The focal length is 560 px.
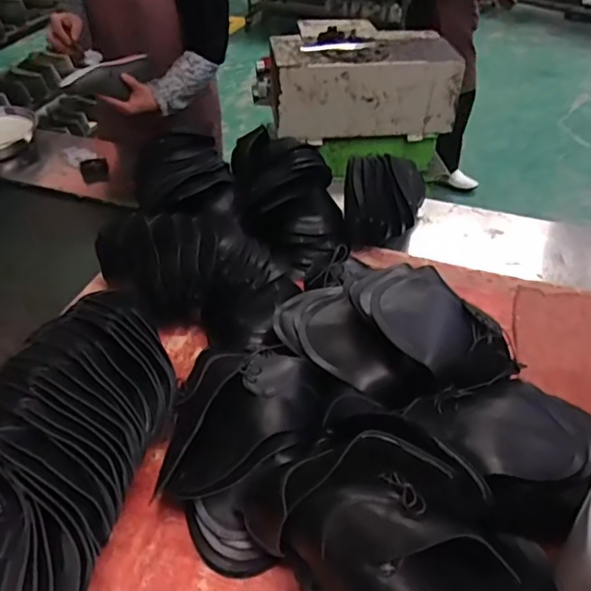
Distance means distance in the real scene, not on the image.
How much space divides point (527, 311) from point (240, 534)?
2.110 feet

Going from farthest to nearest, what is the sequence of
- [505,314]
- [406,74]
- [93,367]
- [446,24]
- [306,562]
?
[446,24], [406,74], [505,314], [93,367], [306,562]

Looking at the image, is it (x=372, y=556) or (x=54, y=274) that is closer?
(x=372, y=556)

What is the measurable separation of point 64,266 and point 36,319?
0.17m

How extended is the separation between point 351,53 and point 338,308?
78.8 centimetres

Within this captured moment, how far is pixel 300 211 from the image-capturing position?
1.07m

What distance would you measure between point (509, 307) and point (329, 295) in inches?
15.60

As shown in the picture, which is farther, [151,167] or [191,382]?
[151,167]

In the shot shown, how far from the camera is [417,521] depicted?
0.54m

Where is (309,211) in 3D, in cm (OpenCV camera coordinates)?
(2.7, -16.4, 109.3)

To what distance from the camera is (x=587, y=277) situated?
1.15m

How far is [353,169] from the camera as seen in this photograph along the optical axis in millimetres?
1134

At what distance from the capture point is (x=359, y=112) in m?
1.39

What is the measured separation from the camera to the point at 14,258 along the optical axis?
1177mm

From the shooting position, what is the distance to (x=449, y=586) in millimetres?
520

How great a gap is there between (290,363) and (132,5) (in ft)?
3.22

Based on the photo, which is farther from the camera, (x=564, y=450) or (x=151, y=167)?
(x=151, y=167)

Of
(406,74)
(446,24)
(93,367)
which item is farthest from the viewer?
(446,24)

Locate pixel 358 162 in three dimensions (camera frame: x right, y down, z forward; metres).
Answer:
(0.130, -0.274, 1.154)

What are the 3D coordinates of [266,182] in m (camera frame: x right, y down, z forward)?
(-0.056, -0.216, 1.071)

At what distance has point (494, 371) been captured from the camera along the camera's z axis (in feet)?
2.50

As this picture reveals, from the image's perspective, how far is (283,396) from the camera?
2.380 ft

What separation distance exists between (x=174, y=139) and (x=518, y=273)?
2.480 feet
